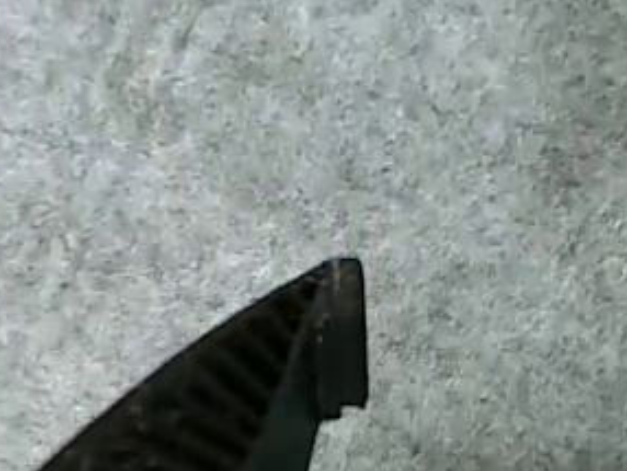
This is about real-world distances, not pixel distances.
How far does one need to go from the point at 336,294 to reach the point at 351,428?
3.17 inches

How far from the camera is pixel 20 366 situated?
204 mm

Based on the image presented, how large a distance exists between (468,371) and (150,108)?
0.256 ft

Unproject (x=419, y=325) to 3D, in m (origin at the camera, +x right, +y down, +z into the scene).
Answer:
(0.020, 0.017, 0.191)

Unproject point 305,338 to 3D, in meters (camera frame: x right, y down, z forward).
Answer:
(-0.001, 0.012, 0.119)

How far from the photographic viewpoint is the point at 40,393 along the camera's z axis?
20.7cm

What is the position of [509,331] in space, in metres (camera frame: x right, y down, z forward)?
(0.037, 0.018, 0.190)

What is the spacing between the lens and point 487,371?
194 millimetres

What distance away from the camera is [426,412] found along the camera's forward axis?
0.654 feet

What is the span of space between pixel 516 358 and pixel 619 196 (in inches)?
1.50

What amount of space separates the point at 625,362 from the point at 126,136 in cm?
10.3

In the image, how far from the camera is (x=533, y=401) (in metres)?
0.196

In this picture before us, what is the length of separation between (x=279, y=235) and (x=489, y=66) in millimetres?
50

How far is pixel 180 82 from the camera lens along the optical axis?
17.3cm

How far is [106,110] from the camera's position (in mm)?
177

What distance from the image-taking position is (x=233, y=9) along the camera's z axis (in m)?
0.166

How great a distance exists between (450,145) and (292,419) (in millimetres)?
75

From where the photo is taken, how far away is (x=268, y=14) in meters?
0.166
